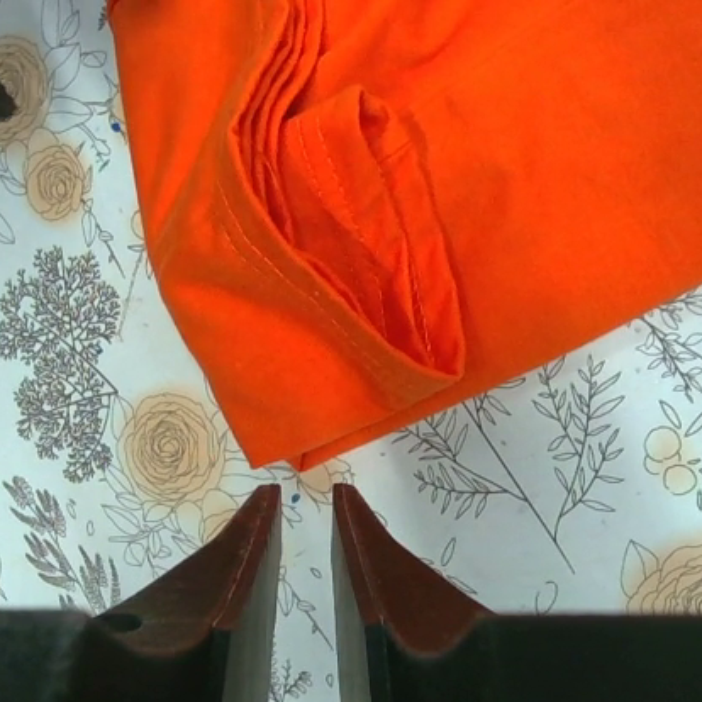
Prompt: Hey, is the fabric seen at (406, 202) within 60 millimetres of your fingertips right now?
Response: No

